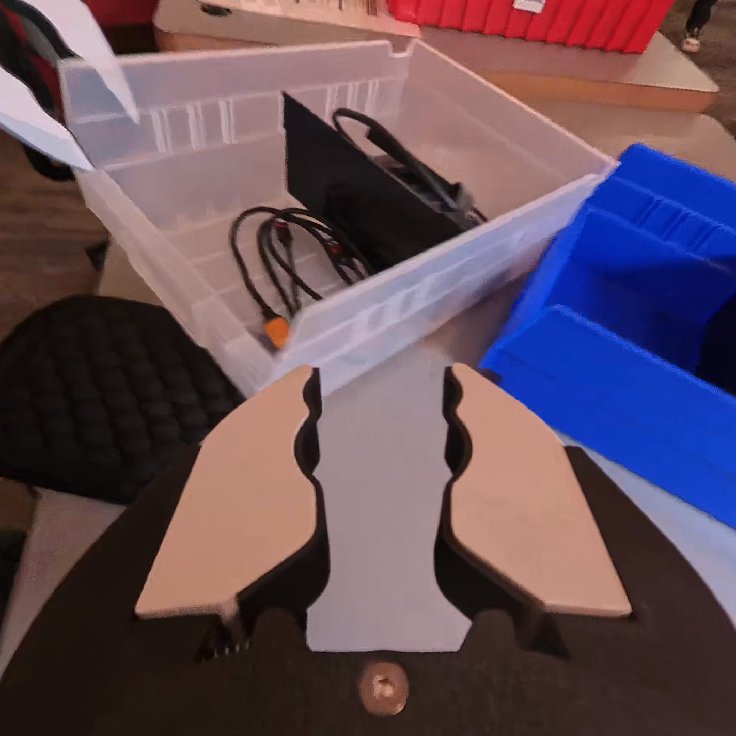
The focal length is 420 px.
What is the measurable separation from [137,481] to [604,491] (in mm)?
223

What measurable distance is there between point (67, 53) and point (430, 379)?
0.915ft

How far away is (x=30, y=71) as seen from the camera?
0.311m

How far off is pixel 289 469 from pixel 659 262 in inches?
15.61

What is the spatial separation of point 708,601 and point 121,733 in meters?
0.080

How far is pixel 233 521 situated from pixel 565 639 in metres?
0.057

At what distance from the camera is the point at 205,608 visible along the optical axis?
0.198ft

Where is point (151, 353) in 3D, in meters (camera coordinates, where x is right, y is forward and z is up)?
(-0.135, 0.266, 0.008)

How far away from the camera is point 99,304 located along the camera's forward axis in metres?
0.283

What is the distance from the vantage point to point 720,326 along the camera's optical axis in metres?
0.332

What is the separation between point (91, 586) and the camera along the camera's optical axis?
0.210 feet

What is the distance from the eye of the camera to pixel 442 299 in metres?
0.274

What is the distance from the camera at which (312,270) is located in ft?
1.143

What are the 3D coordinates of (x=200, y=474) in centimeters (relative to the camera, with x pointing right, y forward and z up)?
(-3.4, 8.5, -2.2)

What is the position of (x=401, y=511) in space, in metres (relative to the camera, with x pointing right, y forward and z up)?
(0.020, 0.245, -0.087)

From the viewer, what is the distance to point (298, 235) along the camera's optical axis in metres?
0.371

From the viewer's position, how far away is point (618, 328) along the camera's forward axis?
1.157ft

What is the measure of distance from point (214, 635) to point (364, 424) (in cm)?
21.9
